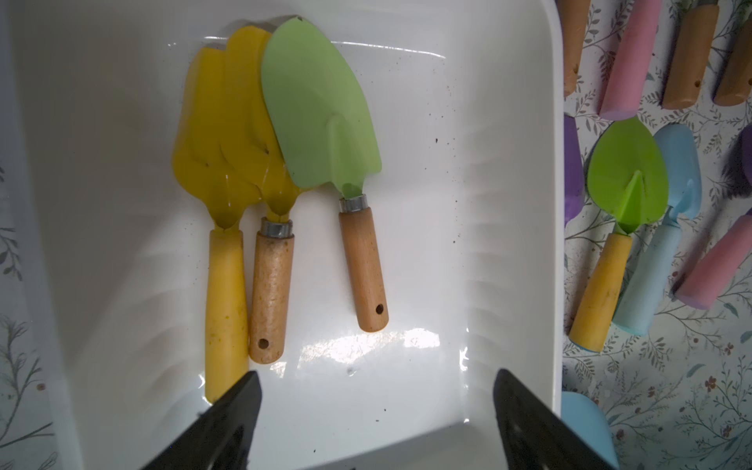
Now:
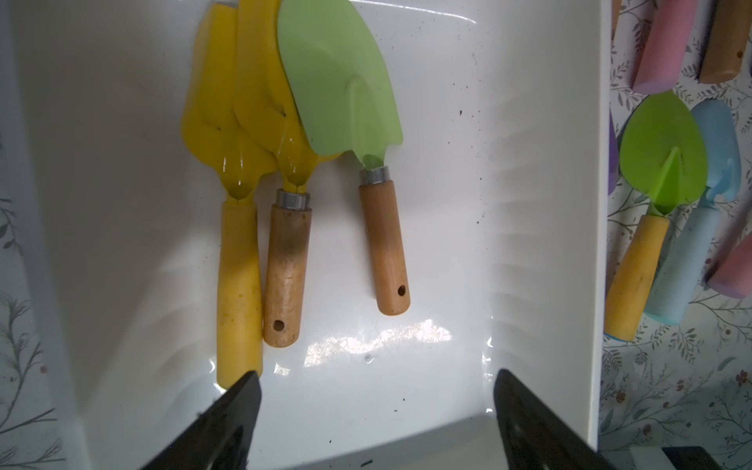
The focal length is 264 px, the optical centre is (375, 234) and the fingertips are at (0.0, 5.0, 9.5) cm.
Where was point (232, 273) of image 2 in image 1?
[218, 296]
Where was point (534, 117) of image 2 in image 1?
[501, 145]
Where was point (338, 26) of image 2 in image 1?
[319, 67]
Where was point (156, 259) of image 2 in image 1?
[148, 283]
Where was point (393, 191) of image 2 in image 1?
[371, 217]
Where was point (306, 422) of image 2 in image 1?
[292, 432]
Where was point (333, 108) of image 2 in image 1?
[313, 144]
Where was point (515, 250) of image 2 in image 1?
[488, 268]
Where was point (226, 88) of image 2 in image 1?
[214, 128]
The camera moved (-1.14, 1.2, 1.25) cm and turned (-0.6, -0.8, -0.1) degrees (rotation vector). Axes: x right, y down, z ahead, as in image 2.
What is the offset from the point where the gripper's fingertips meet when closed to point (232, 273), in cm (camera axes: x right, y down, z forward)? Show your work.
Same point in image 1: (218, 296)
Lens distortion: small
Without the rotation = (218, 296) rotated by (0.6, 0.8, 0.1) degrees = (223, 292)
Shift in y = 292 − 273 = 19 px
Pixels from centre = 292 − 234 = 58 px
Depth = (focal length × move down − pixels from centre × move ahead) ÷ shift = (264 × 1.2 − 58 × 1.25) ÷ 19 = (316.8 − 72.5) ÷ 19 = 244.3 ÷ 19 = 12.9 cm
Right of the camera = (x − centre x) × depth ÷ focal length = (232 − 375) × 12.9 ÷ 264 = -7.0 cm
Down from the camera = (y − centre y) × depth ÷ focal length = (273 − 234) × 12.9 ÷ 264 = 1.9 cm
From the fingertips = (right, down, depth) − fingertips = (-7.0, 1.9, 12.9) − (0.0, 5.0, 9.5) = (-7.0, -3.1, 3.4) cm
Between the fingers? no
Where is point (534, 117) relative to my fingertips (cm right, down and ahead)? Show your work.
Same point in image 1: (501, 145)
Lens distortion: small
Without the rotation = (501, 145) rotated by (0.6, 0.8, 0.1) degrees = (506, 142)
Shift in x = 506 − 534 = -28 px
Pixels from centre = 506 − 375 = 131 px
Depth = (focal length × move right − pixels from centre × move ahead) ÷ shift = (264 × (-1.14) − 131 × 1.25) ÷ (-28) = (-300.96 − 163.75) ÷ (-28) = -464.71 ÷ (-28) = 16.6 cm
Right of the camera ≈ 10.0 cm
Down from the camera ≈ -6.9 cm
From the fingertips = (right, down, depth) − fingertips = (10.0, -6.9, 16.6) − (0.0, 5.0, 9.5) = (10.0, -11.9, 7.1) cm
Between the fingers? no
